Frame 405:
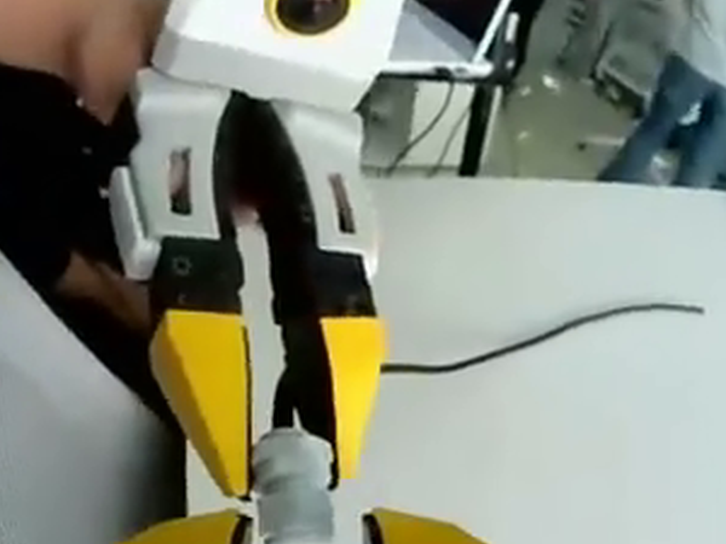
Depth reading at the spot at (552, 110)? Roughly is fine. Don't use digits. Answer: three thousand one hundred fifteen millimetres
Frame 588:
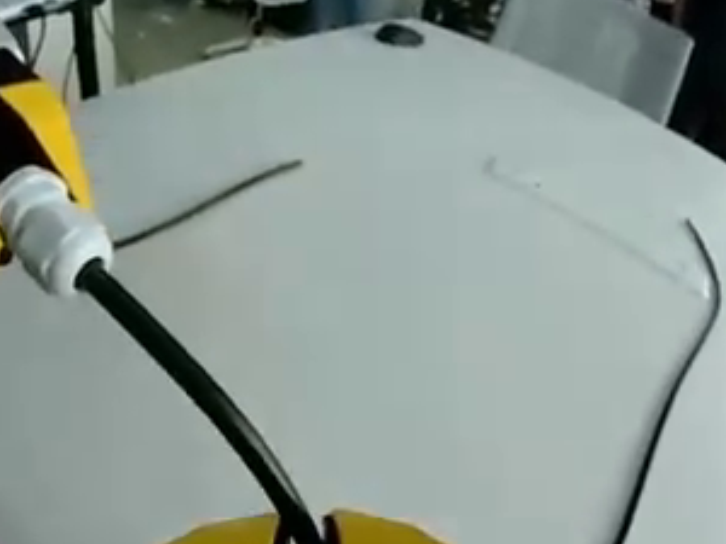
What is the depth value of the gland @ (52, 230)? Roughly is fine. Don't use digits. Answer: ninety-four millimetres
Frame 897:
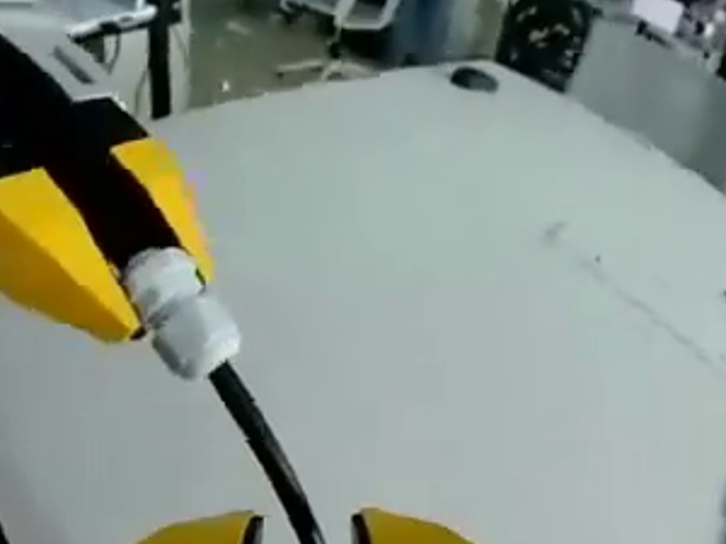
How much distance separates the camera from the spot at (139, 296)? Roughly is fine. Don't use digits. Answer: one hundred seven millimetres
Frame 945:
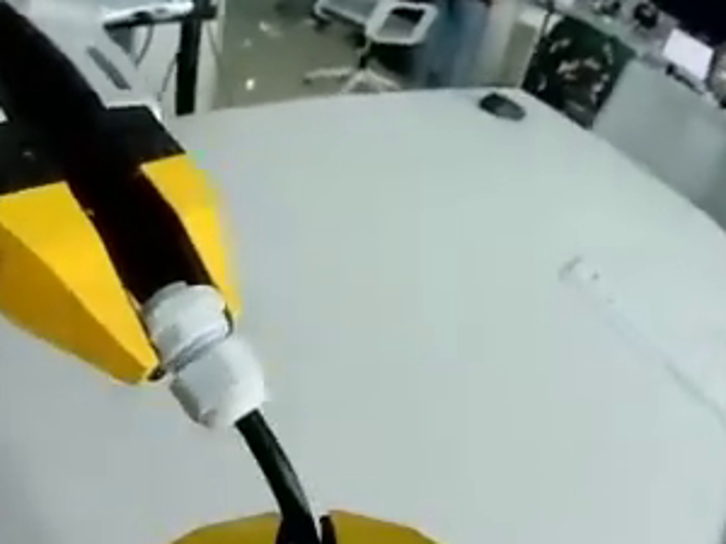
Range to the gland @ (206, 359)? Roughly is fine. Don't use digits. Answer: ninety-nine millimetres
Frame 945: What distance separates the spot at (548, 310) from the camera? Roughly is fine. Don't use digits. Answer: four hundred ninety-three millimetres
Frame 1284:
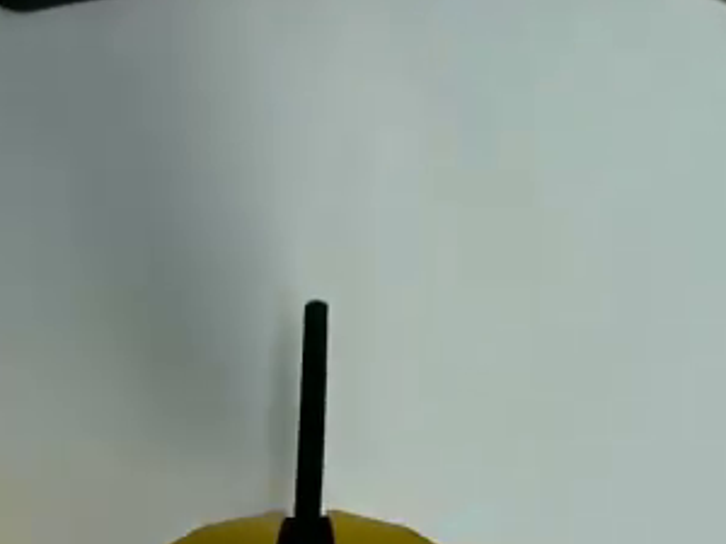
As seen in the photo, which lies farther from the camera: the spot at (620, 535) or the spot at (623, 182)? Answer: the spot at (623, 182)
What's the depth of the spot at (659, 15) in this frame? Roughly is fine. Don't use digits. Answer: three hundred five millimetres
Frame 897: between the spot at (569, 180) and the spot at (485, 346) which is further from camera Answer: the spot at (569, 180)
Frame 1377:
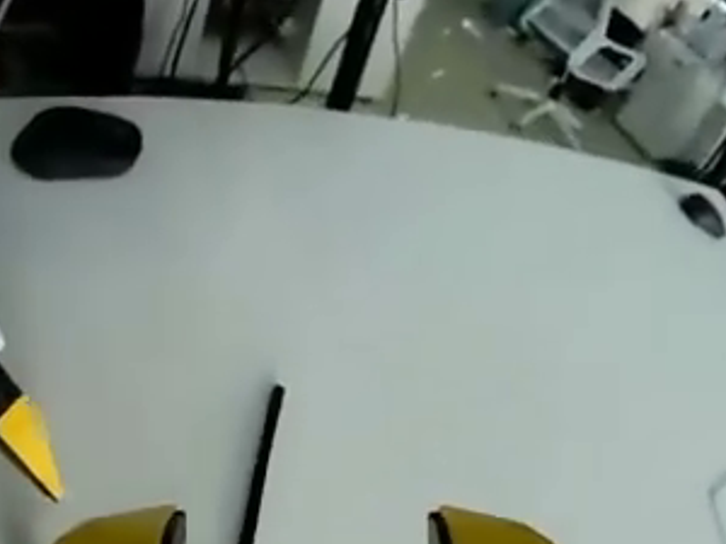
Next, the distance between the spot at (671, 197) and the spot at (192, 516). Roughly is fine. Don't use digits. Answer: seven hundred ninety-four millimetres
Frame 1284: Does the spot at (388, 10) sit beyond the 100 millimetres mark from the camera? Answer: yes
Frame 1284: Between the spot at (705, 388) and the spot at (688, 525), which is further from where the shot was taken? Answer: the spot at (705, 388)
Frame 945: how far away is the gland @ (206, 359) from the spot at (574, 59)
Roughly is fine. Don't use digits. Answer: two thousand eight hundred eighty-two millimetres
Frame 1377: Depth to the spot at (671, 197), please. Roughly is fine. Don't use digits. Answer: seven hundred nine millimetres
